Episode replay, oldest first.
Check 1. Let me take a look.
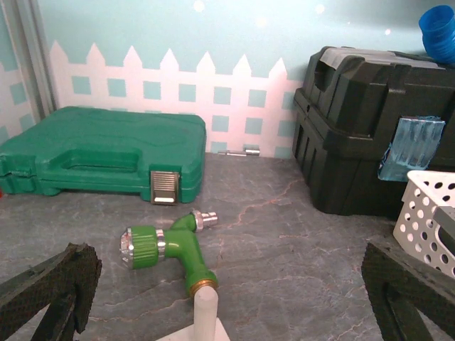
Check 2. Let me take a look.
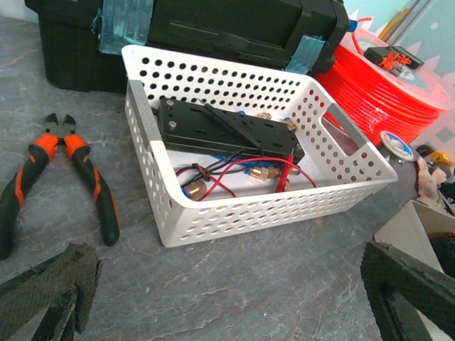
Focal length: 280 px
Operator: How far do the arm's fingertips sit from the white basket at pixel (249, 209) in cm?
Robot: 14.9
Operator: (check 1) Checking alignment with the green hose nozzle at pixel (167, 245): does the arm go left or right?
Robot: left
